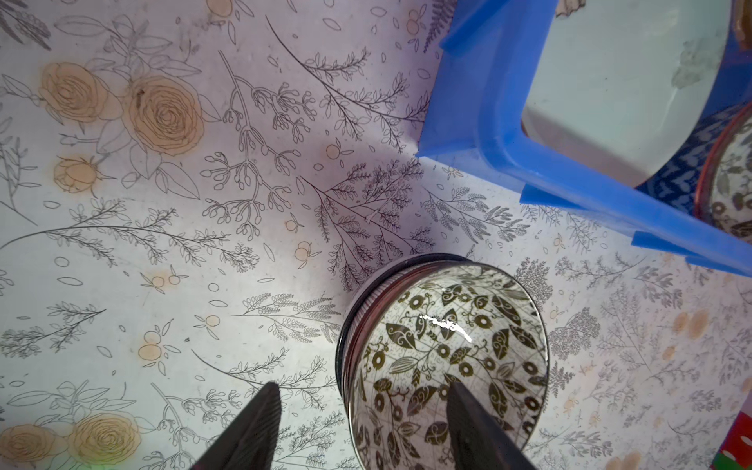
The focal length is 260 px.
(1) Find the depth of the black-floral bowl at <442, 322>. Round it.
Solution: 18 cm
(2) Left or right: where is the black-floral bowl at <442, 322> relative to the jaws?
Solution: right
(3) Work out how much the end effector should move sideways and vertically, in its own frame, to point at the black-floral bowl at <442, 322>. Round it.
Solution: 6 cm right, 4 cm down
